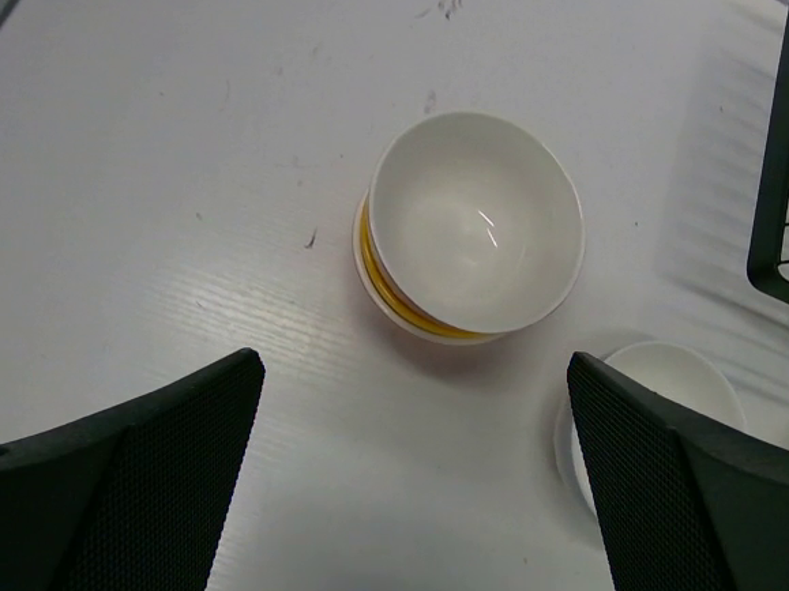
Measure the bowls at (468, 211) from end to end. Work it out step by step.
Real span ≈ 11.5 cm
Endpoints: (410, 128), (543, 317)
Span in pixels = √((543 - 410)² + (317 - 128)²) = 231 px
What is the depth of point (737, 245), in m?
0.422
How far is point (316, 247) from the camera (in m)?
0.342
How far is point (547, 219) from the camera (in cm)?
29.4
